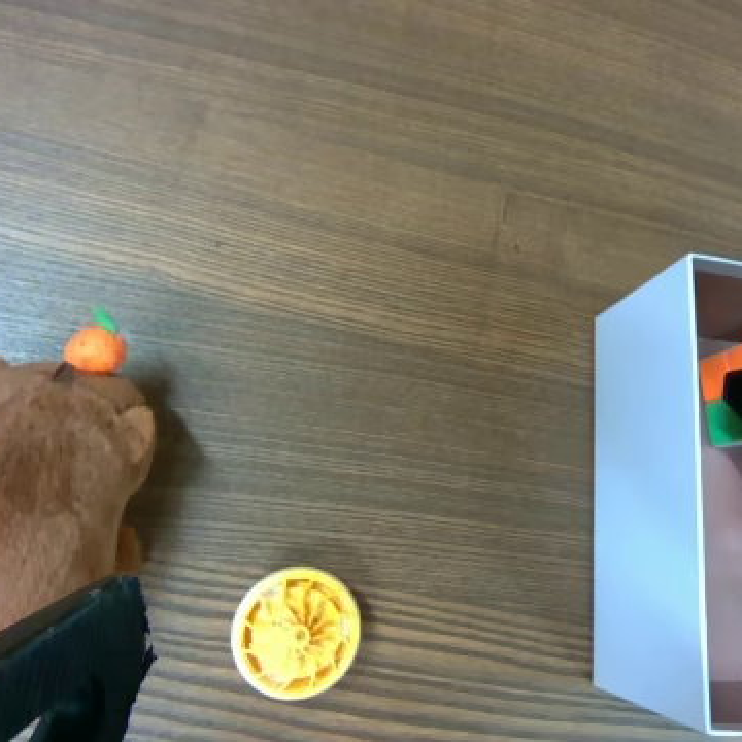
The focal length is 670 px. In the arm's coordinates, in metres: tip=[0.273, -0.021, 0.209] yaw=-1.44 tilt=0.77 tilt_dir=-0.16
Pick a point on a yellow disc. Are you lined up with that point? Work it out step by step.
Yellow disc: at (295, 629)
Going straight down, the gripper lands at: (334, 572)
Gap right in the picture ~ -0.017 m
Gap up in the picture ~ -0.022 m
Picture right, in the arm's axes = (cos(yaw), sin(yaw)) = (cos(-1.44), sin(-1.44)) = (0.130, -0.991)
Picture up, in the arm's axes = (-sin(yaw), cos(yaw)) = (0.991, 0.130)
Move = gap right * picture right + gap up * picture up = -0.017 * (0.130, -0.991) + (-0.022) * (0.991, 0.130) = (-0.024, 0.014) m
New position = tip + move = (0.273, -0.021) + (-0.024, 0.014) = (0.249, -0.007) m
Length of the move = sqrt((-0.024)**2 + 0.014**2) = 0.028 m
Lined up (within 0.02 m)? 0.028 >= 0.02, so no
